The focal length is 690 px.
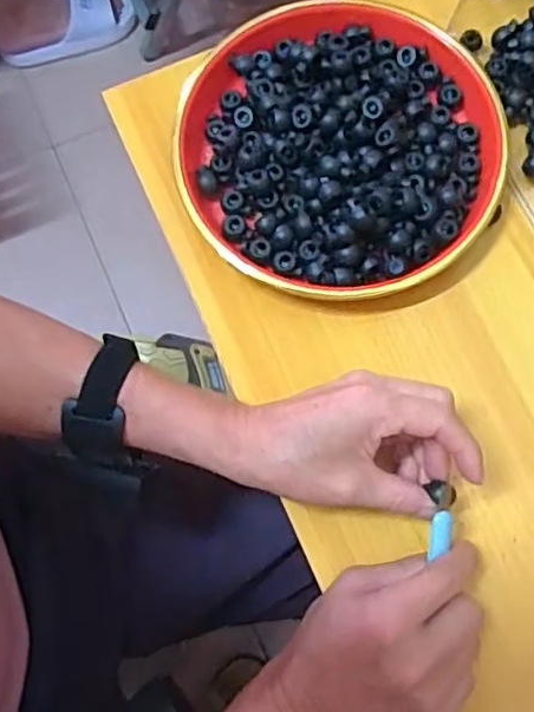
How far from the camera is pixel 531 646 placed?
406mm

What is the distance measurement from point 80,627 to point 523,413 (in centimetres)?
33.3

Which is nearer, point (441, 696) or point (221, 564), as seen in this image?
point (441, 696)

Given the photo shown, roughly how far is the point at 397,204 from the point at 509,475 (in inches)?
7.35

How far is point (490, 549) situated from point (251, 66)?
35.9cm

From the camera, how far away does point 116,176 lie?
104.5 cm

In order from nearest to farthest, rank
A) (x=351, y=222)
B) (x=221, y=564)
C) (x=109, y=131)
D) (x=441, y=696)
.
(x=441, y=696) < (x=351, y=222) < (x=221, y=564) < (x=109, y=131)

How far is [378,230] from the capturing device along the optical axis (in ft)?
1.473

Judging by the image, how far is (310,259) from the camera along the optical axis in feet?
1.502

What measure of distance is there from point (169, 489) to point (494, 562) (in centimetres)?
23.2

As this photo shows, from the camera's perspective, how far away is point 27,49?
1028mm

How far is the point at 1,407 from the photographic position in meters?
0.383

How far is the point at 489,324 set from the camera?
46.0cm

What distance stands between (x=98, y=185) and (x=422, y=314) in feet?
2.333

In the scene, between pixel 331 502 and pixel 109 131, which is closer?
pixel 331 502

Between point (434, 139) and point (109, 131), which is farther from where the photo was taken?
point (109, 131)

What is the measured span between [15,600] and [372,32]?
18.27 inches

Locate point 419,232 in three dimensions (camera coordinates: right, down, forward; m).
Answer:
(0.100, -0.081, 0.453)

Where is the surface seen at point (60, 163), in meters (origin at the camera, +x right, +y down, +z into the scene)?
(-0.302, -0.282, 1.033)

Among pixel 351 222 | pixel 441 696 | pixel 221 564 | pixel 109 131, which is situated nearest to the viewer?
pixel 441 696

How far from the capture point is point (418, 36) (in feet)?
1.616

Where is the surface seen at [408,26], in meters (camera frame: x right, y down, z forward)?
(0.098, -0.229, 0.491)

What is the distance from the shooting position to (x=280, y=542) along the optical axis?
52.8 cm
